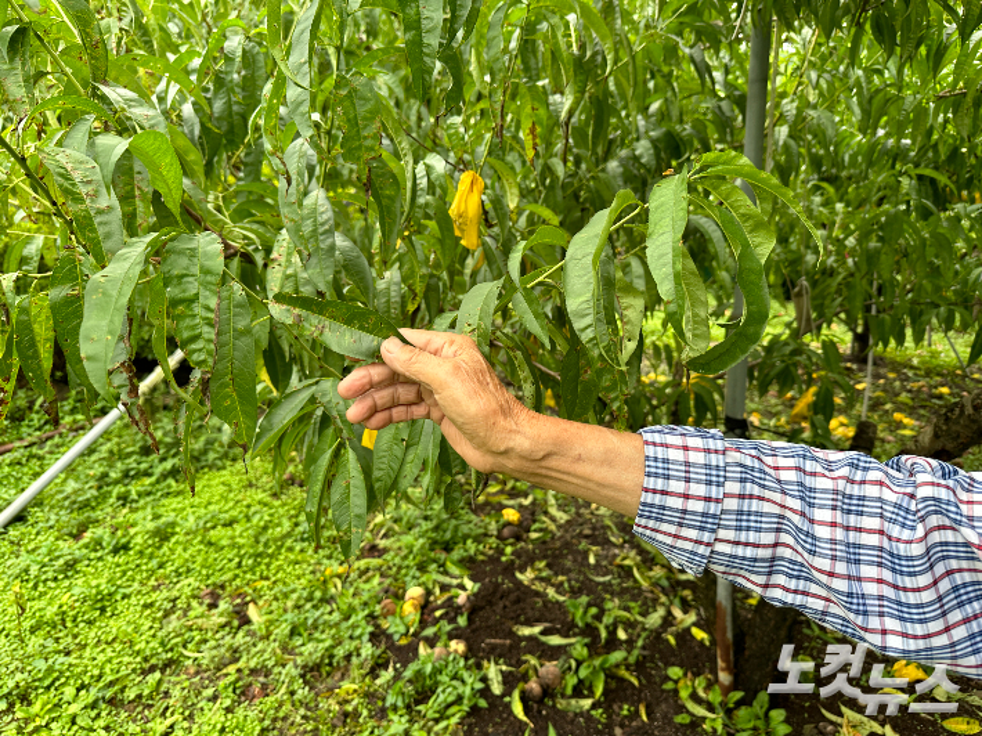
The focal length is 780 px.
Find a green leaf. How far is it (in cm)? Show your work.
Pixel: (589, 277)
Endpoints: (591, 354), (617, 192)
Size in pixels = sqrt((617 - 591)^2 + (354 - 192)^2) = 164 px
Actual size: about 13.5 cm
Distance = focal length * actual size / size in pixels = 780 * 13.5 / 164 = 64.2 cm
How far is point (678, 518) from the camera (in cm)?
80.8
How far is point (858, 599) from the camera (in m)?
0.79
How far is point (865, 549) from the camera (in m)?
0.80
